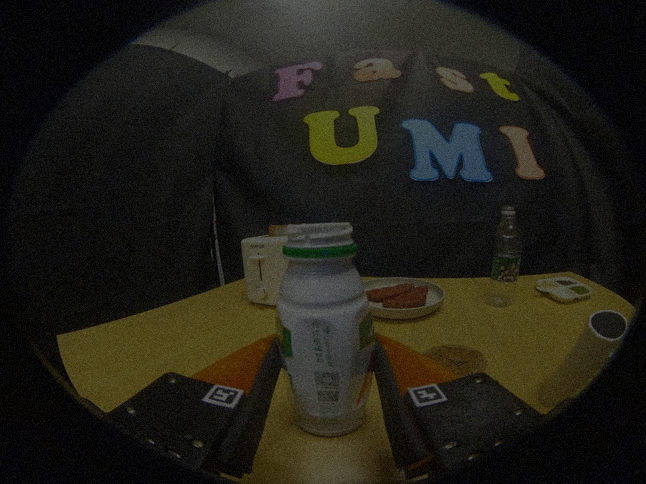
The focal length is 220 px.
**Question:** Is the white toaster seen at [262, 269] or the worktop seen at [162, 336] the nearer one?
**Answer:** The worktop

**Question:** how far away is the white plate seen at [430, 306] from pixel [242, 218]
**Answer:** 75.4 centimeters

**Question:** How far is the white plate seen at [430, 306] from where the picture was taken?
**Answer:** 30.2 centimeters

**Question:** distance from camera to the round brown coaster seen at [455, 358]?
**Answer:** 18.3 centimeters

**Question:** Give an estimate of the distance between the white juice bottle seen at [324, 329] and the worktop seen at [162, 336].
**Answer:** 33.8 centimeters

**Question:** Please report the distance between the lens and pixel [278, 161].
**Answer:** 79.4 centimeters

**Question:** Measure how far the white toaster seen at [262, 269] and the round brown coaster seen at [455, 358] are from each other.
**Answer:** 34.8 centimeters

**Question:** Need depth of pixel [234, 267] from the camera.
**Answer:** 85.4 centimeters

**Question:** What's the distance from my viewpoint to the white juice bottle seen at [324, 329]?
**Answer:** 9.3 centimeters

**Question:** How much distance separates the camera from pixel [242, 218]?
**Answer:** 83.3 centimeters

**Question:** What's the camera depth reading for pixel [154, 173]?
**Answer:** 60.6 centimeters

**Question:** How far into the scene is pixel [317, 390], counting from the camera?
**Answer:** 9.4 centimeters

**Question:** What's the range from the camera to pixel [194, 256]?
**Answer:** 77.4 centimeters

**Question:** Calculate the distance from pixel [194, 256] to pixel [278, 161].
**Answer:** 53.8 centimeters

